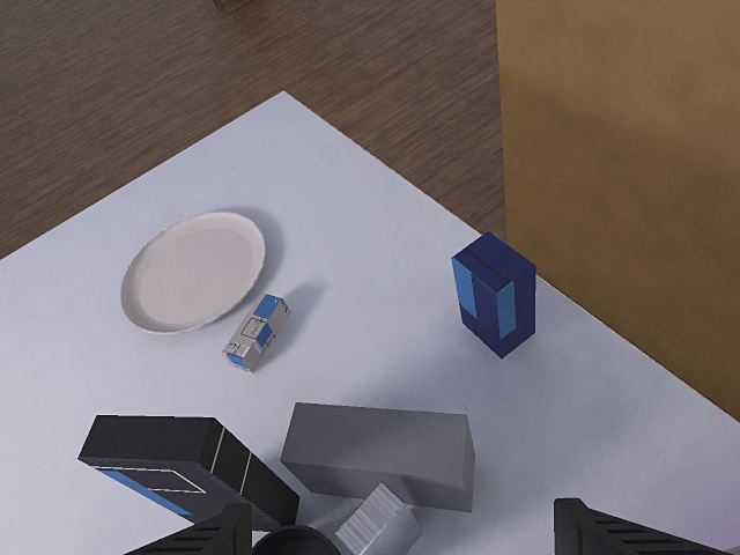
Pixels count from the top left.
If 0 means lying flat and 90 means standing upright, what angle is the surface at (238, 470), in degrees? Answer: 90
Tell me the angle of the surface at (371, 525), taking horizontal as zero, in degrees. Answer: 0
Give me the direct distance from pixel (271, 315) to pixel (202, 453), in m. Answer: 0.176
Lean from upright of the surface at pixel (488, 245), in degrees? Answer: 90
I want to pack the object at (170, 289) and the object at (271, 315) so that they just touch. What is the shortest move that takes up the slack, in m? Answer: 0.021
